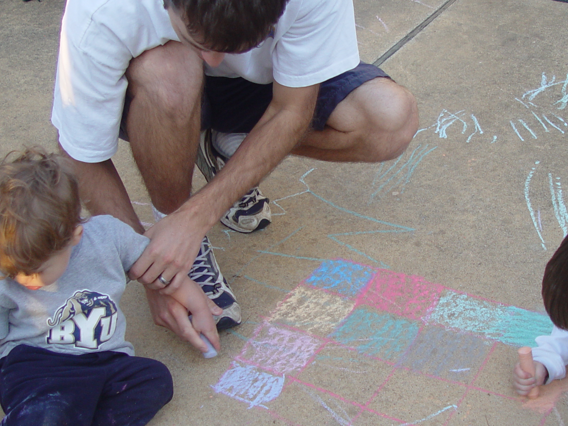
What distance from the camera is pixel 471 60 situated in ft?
9.04

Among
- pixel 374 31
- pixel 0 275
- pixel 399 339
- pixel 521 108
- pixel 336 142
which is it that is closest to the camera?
pixel 0 275

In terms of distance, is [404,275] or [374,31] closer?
[404,275]

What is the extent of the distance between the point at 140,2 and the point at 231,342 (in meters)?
0.79

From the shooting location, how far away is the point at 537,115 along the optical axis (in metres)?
2.40

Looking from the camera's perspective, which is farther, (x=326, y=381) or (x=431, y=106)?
(x=431, y=106)

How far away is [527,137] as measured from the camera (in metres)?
2.29

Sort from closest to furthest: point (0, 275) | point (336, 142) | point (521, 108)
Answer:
1. point (0, 275)
2. point (336, 142)
3. point (521, 108)

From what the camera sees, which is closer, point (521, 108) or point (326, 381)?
point (326, 381)

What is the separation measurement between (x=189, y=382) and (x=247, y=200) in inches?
23.4

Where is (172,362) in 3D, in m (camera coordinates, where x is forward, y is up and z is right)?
(1.62, -0.34, -0.25)

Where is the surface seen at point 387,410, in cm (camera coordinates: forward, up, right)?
(145, -41, 22)

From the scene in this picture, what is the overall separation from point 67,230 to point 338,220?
881 millimetres

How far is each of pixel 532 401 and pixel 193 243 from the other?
815 mm

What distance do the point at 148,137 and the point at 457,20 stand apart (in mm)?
1865

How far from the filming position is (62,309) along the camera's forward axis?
1444mm

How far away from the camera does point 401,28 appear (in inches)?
119

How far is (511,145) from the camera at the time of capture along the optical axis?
2263 mm

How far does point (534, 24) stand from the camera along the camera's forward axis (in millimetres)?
2988

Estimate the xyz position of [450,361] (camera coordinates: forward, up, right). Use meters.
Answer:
(1.56, -0.33, 0.37)

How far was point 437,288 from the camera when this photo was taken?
1753mm

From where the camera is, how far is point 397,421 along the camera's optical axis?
4.68ft

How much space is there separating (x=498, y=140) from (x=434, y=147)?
21 cm
